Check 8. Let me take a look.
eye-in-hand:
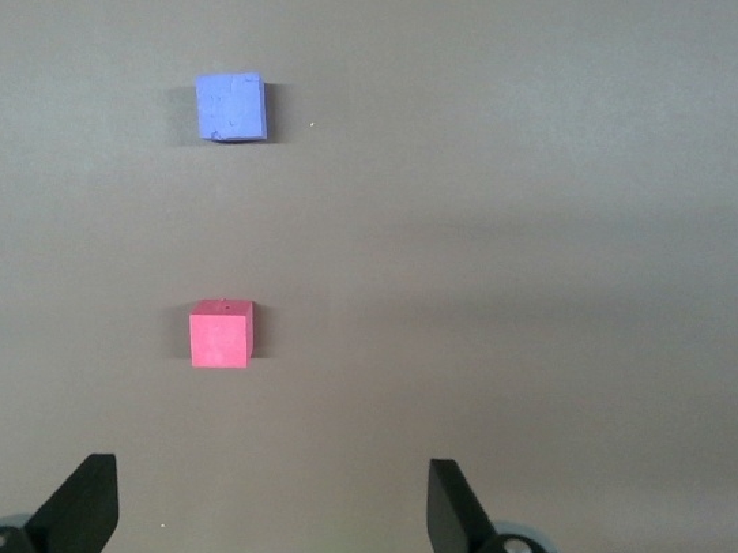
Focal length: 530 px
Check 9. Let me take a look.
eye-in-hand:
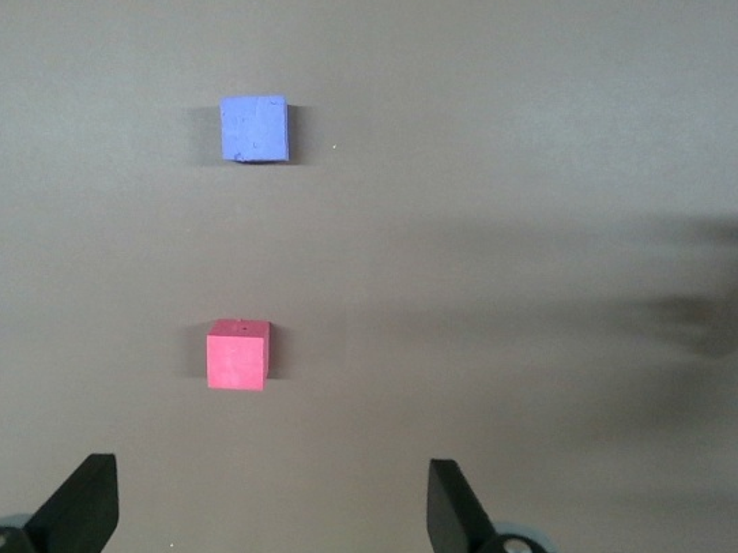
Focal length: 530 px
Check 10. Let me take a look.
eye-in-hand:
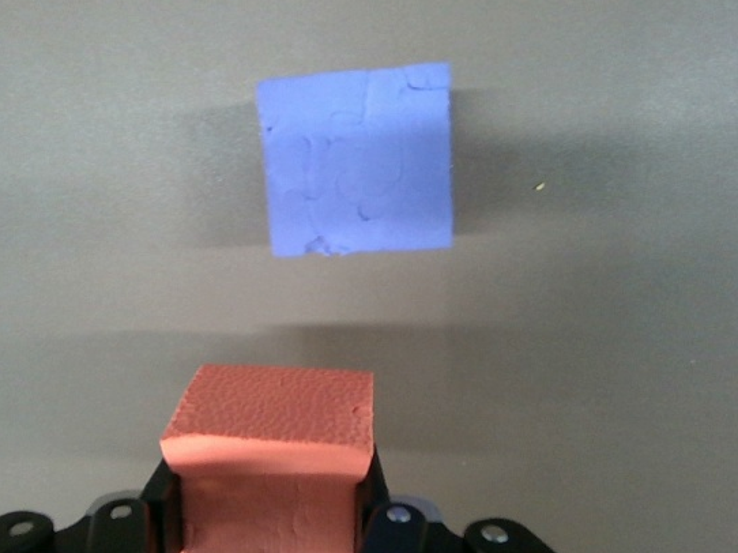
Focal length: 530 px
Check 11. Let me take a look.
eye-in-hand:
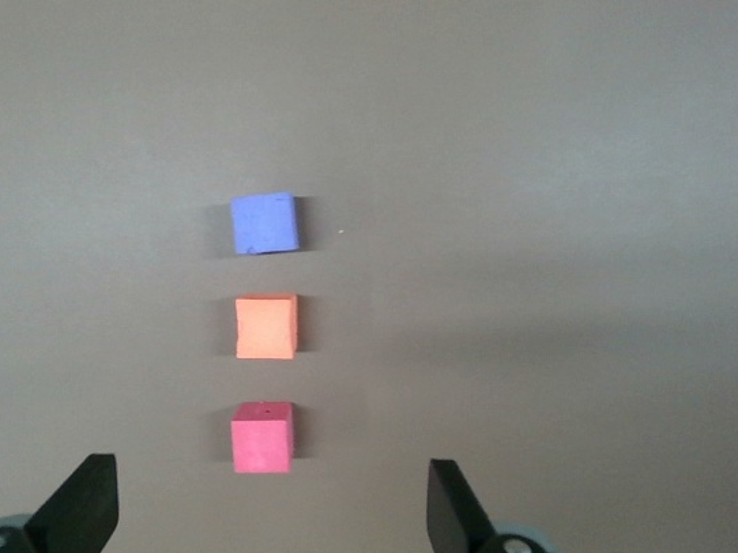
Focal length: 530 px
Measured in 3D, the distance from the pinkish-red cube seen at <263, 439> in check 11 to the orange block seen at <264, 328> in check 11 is 4.8 inches.
